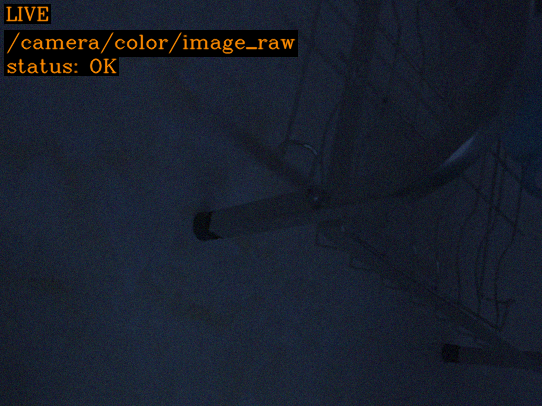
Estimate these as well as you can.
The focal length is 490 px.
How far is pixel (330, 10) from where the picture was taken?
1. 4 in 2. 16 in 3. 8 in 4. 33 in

2.

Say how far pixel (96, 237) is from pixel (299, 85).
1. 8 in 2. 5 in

1.

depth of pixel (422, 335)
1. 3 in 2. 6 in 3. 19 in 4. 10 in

3.

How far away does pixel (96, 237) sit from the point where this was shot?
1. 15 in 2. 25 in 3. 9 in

3.

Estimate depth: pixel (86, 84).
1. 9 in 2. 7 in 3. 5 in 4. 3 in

1.

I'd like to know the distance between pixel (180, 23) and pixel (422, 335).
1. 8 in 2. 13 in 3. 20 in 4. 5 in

2.

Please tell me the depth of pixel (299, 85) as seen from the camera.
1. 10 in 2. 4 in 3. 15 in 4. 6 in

3.

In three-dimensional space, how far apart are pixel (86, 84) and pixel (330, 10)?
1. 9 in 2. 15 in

1.

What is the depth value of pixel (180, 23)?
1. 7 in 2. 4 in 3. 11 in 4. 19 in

3.

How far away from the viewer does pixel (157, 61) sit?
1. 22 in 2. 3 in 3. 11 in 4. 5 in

3.

